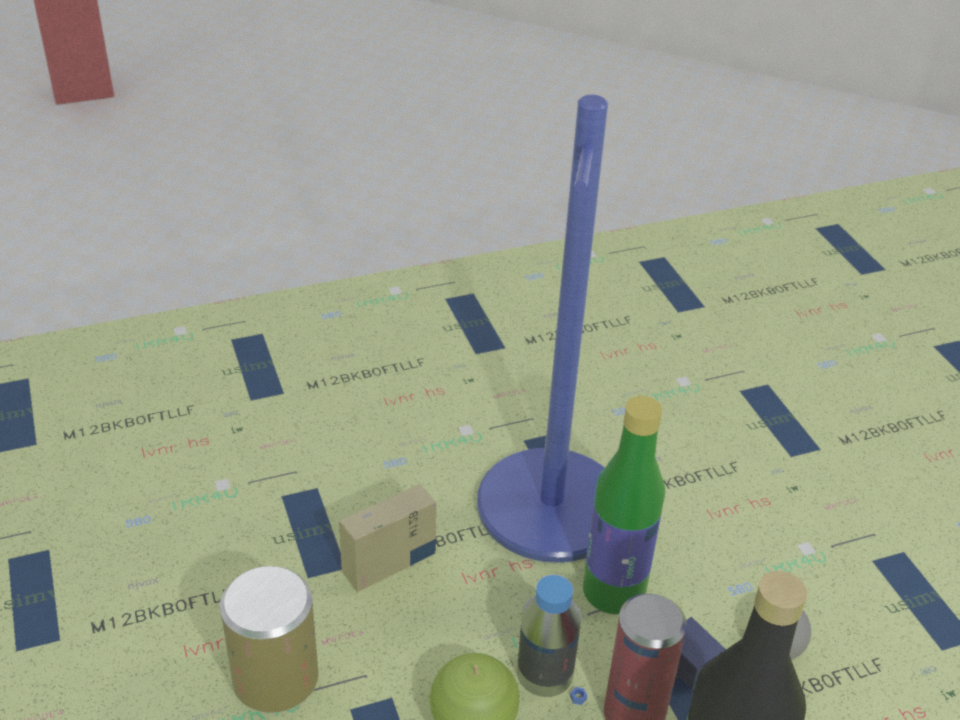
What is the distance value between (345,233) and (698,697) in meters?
2.524

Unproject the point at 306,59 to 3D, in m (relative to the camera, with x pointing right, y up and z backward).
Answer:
(-0.575, 0.995, -4.006)

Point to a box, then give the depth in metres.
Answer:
(388,537), 1.106 metres

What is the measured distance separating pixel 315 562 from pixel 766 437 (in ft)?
1.651

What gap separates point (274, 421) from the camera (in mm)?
1300

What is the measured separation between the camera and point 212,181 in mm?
3411

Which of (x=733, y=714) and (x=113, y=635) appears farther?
(x=113, y=635)

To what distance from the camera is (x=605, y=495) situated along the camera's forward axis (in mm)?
1036

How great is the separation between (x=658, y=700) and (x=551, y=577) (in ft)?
0.427

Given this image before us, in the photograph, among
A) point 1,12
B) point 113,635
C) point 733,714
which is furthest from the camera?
point 1,12

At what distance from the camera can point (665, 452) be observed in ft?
4.212

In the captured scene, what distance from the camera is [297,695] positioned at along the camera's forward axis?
3.340 feet

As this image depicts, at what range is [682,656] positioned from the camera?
41.26 inches

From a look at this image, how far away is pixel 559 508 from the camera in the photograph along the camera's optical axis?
119.8cm

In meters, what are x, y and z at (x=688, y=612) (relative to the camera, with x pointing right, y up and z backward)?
(0.193, -0.234, -1.122)

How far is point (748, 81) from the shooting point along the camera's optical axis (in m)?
3.991

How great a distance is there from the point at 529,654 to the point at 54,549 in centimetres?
47.2

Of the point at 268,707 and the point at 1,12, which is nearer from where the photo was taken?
the point at 268,707
